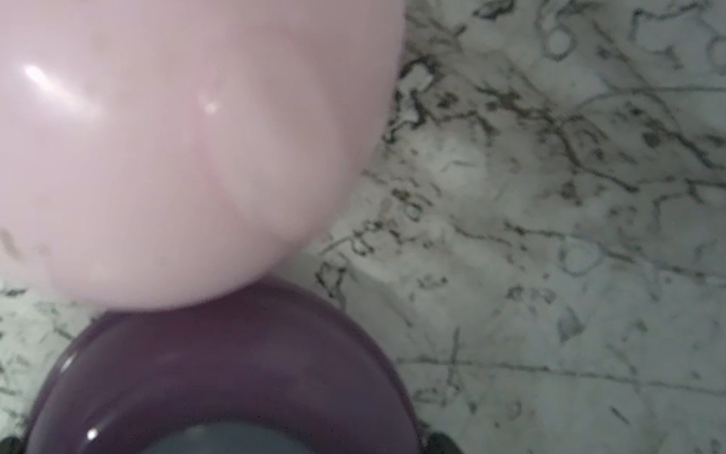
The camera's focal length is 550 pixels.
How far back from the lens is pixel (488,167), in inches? 4.1 inches
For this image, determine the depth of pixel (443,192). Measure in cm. 10.3 centimetres
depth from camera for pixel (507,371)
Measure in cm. 11.2 centimetres
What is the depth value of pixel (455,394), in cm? 11.1 centimetres
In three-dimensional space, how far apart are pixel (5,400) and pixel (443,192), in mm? 85 millimetres
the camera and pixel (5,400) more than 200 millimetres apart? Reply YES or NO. NO
